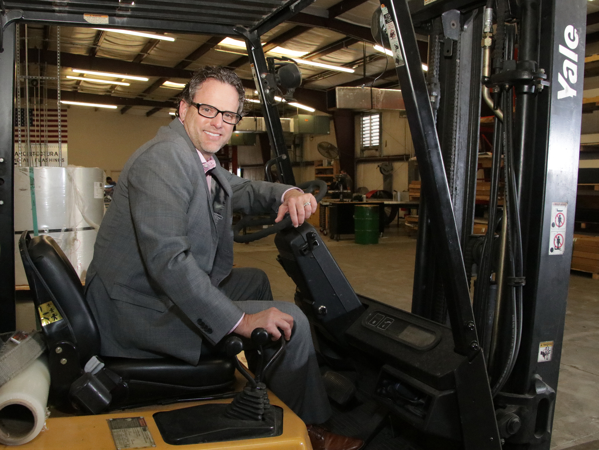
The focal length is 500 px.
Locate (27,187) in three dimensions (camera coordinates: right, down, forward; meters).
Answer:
(-2.50, -0.35, 4.57)

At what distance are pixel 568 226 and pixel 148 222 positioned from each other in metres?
1.49

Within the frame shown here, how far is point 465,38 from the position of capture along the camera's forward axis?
2.21 metres

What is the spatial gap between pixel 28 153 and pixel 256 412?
201 inches

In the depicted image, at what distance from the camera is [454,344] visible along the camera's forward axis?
159 cm

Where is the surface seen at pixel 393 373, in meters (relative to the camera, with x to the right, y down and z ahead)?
(0.33, 0.53, 1.76)

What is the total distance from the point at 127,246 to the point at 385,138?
53.0 ft

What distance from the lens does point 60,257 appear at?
5.47ft

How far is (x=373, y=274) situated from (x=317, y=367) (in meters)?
5.21

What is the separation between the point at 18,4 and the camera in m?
2.00

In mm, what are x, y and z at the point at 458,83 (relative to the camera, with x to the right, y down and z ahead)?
(713, -636, 2234)

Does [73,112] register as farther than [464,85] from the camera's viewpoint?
Yes

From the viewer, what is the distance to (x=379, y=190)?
48.7ft

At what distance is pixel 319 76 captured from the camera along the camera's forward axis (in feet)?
49.7

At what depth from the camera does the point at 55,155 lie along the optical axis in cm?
809

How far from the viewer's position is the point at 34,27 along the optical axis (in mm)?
10531

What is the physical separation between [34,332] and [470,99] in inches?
79.3

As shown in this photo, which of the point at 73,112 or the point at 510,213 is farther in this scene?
the point at 73,112

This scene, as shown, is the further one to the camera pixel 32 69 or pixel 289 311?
pixel 32 69

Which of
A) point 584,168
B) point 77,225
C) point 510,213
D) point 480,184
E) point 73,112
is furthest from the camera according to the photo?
point 73,112

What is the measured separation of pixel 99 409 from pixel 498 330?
1406mm

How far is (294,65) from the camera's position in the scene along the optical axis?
2201 mm

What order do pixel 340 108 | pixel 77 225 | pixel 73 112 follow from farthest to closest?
pixel 73 112
pixel 340 108
pixel 77 225
